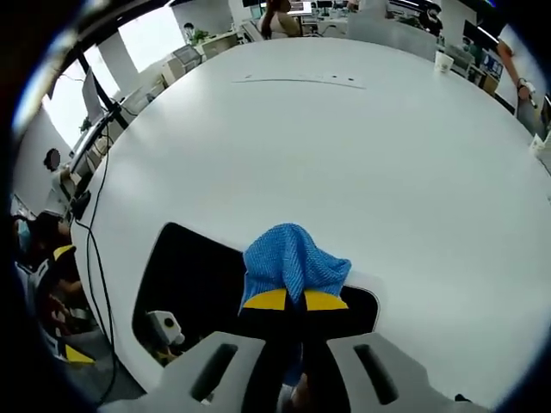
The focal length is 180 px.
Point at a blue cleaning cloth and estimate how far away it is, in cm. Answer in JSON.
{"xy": [284, 258], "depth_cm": 11.1}
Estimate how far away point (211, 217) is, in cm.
17.3
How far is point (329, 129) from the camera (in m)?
0.209
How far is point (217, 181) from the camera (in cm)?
19.4
